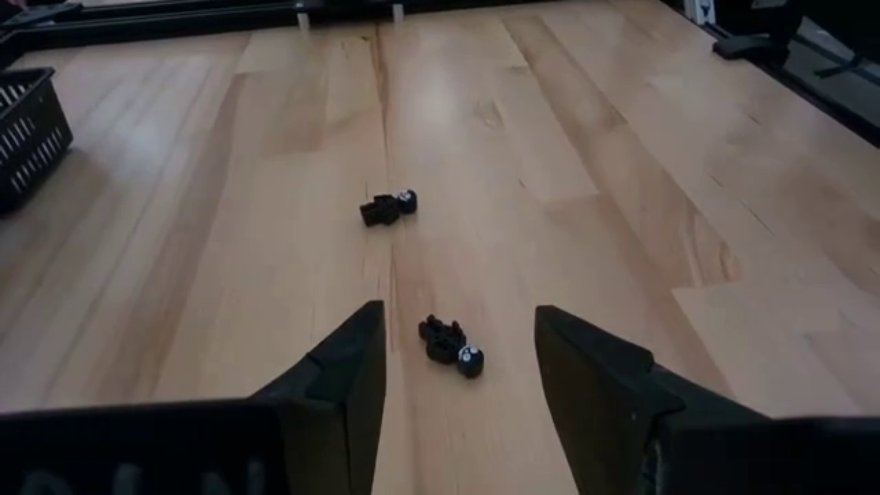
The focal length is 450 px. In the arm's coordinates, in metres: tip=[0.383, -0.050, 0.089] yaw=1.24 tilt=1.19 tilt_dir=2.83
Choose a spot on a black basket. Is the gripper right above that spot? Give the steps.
Black basket: pixel (35, 129)
Spot straight below the gripper: (483, 472)
Gap right in the picture ≈ -0.299 m
Gap up in the picture ≈ 0.217 m
Picture right, in the arm's axes = (cos(yaw), sin(yaw)) = (cos(1.24), sin(1.24)) = (0.325, 0.946)
Picture up, in the arm's axes = (-sin(yaw), cos(yaw)) = (-0.946, 0.325)
Move = gap right × picture right + gap up × picture up = -0.299 × (0.325, 0.946) + 0.217 × (-0.946, 0.325) = (-0.302, -0.212) m
New position = tip + move = (0.383, -0.050) + (-0.302, -0.212) = (0.081, -0.262) m
Length of the move = √((-0.302)² + (-0.212)²) = 0.369 m
Lined up (within 0.02 m)? 0.369 ≥ 0.02, so no
